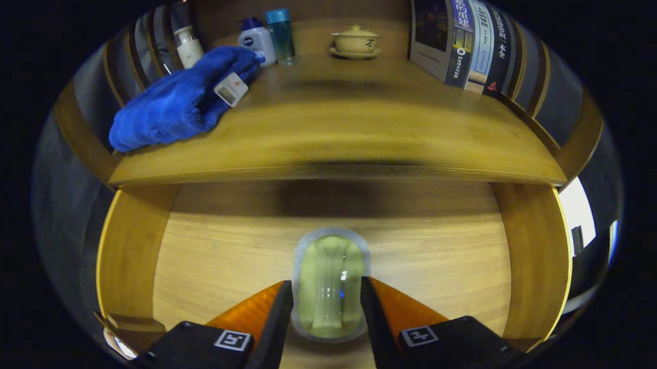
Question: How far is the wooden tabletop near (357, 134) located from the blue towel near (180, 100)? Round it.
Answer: That's roughly 0.15 meters.

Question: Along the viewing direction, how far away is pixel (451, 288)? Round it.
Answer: Somewhere near 0.17 meters.

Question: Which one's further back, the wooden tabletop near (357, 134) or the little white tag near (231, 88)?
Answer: Probably the little white tag.

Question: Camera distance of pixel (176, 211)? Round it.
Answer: Somewhere near 0.26 meters.

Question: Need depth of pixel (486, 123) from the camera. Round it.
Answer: 0.16 meters.

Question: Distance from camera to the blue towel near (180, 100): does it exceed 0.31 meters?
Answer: no

